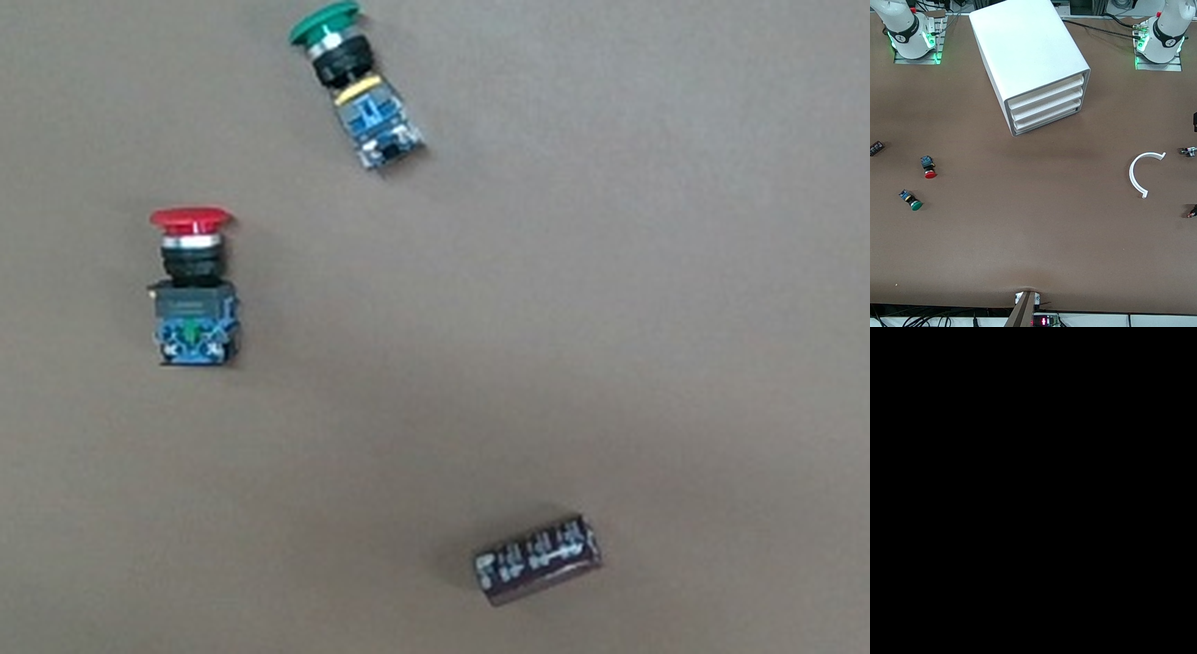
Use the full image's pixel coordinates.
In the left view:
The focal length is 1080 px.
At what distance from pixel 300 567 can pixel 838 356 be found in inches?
12.15

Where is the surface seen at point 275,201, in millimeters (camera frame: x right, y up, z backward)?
(-82, 65, -565)

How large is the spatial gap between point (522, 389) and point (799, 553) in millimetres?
173

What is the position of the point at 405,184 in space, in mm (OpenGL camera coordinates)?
(-14, 73, -557)

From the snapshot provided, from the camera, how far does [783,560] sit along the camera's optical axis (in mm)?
561

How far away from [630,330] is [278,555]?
0.742 feet

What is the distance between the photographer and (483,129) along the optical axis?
0.549 meters

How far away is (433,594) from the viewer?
583 mm

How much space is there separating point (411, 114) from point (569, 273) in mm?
114

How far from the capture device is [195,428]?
58.6cm

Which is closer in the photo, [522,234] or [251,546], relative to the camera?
[522,234]

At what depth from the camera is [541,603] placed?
0.578 m

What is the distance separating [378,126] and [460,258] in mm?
82

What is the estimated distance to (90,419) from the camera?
0.591 metres

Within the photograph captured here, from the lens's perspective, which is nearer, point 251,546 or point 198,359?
point 198,359

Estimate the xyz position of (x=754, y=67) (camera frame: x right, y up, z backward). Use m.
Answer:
(0.161, 0.130, -0.530)

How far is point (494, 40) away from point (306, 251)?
0.475 feet

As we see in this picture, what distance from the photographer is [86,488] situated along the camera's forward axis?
59.7 centimetres

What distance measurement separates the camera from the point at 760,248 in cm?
54.1

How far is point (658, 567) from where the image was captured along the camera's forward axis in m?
0.568
